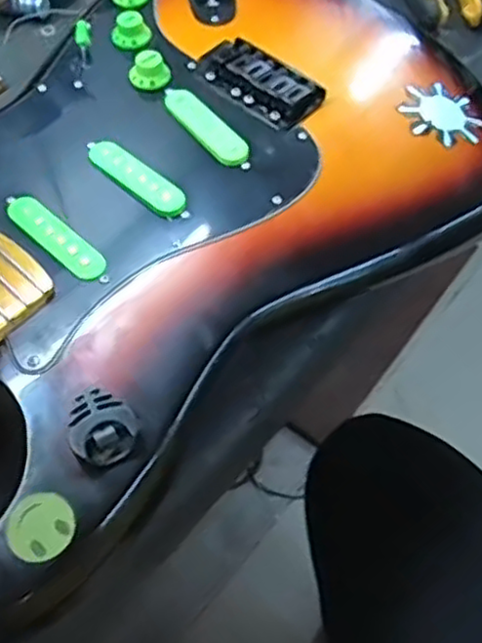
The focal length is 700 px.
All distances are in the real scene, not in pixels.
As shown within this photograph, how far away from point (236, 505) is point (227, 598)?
133 mm

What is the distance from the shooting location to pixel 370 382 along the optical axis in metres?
1.132

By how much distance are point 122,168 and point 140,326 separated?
102mm

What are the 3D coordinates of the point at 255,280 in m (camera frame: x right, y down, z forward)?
(0.007, -0.021, 0.357)

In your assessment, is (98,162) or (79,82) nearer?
(98,162)

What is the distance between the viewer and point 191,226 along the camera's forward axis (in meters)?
0.374

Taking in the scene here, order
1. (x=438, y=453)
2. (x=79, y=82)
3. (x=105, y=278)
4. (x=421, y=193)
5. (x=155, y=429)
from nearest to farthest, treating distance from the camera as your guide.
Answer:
(x=155, y=429), (x=105, y=278), (x=421, y=193), (x=79, y=82), (x=438, y=453)

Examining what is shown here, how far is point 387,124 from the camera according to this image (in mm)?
420

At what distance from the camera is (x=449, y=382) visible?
156.0cm

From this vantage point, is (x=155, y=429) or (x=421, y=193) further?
(x=421, y=193)

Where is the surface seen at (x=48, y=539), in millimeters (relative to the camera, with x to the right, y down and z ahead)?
(-80, 90, 286)

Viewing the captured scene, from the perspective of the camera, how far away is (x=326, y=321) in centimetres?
39.1

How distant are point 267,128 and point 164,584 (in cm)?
76.7

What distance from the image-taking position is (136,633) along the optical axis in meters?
0.960

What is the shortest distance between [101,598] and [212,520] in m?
0.193

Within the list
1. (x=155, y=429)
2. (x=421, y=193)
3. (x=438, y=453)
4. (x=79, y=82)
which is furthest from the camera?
(x=438, y=453)

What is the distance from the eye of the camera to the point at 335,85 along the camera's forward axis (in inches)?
16.90

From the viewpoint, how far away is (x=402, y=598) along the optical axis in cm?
56.8

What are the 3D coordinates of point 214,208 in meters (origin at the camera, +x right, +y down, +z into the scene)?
(-0.015, -0.062, 0.380)

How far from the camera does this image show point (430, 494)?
608 mm

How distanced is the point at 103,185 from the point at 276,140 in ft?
0.346

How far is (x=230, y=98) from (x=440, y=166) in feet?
0.428
